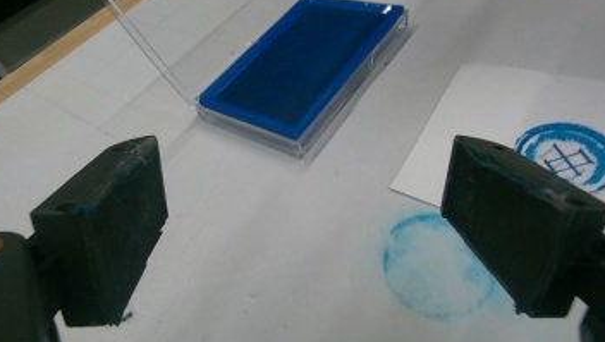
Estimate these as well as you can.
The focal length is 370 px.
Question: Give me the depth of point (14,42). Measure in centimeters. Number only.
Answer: 138.8

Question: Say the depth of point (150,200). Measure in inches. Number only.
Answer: 3.6

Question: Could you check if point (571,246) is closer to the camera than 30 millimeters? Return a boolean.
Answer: False

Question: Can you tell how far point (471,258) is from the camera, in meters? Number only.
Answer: 0.162

